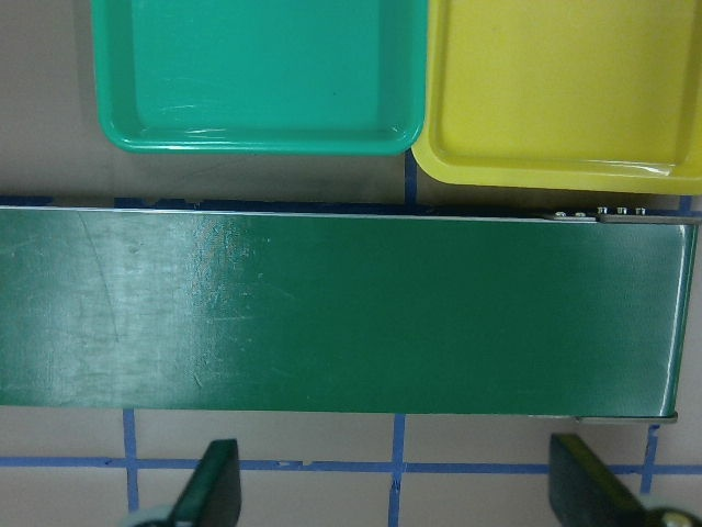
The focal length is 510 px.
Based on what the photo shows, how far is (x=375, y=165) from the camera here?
16.66 inches

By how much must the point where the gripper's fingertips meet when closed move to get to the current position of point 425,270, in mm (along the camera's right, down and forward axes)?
(40, -53, 209)

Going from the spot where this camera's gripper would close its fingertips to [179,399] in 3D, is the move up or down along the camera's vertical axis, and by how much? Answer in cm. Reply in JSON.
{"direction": "down", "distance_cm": 4.4}

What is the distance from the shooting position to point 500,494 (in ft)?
1.570

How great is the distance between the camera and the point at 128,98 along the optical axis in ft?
1.312

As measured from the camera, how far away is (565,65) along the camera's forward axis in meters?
0.410

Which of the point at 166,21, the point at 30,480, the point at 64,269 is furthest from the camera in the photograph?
the point at 30,480

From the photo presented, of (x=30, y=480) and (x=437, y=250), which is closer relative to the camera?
(x=437, y=250)

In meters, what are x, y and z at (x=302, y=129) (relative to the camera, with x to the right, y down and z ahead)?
(-0.041, -0.108, 0.411)

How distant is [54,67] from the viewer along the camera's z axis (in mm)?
405

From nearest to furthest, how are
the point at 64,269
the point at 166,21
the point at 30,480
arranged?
the point at 64,269, the point at 166,21, the point at 30,480

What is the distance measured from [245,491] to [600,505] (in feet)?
1.388

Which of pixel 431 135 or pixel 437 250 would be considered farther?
pixel 431 135

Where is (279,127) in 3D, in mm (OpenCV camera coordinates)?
(-60, -109, 411)

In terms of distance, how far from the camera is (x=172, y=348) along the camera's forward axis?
376 mm

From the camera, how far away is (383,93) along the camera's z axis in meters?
0.405

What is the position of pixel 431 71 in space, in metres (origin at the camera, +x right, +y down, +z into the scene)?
(0.059, -0.144, 0.383)

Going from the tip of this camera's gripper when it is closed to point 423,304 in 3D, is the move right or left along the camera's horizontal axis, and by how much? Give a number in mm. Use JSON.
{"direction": "right", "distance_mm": 40}

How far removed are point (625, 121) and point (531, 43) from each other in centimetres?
10.1

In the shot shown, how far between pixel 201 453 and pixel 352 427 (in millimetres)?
141

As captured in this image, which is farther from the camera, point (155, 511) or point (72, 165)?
point (155, 511)

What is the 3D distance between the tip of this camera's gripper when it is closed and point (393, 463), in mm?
337

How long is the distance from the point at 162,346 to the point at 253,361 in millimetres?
68

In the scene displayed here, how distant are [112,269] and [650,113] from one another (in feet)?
1.441

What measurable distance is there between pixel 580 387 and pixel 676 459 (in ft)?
0.608

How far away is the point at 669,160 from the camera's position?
42.4 cm

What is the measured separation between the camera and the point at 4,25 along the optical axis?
399 mm
